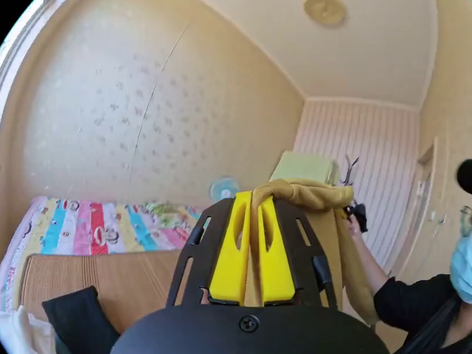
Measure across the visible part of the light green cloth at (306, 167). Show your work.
True size: about 116.6 cm
Endpoints: (276, 166), (337, 169)
Size in the image = sqrt((337 - 276)^2 + (169 - 166)^2) = 61 px
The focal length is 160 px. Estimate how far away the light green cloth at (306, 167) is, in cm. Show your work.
Depth = focal length * true size / size in the image = 160 * 116.6 / 61 = 305.8 cm
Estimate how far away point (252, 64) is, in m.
2.10
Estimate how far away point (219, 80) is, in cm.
184.0
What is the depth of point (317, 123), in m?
3.17
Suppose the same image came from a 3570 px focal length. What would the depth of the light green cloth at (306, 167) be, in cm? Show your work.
Depth = focal length * true size / size in the image = 3570 * 116.6 / 61 = 6824.0 cm
